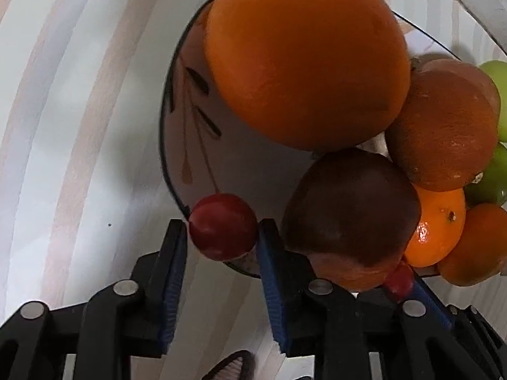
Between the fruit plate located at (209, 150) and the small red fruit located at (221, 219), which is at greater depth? the fruit plate
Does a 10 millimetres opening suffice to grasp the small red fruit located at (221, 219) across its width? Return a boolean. false
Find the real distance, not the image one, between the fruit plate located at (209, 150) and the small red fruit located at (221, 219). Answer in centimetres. 4.0 centimetres
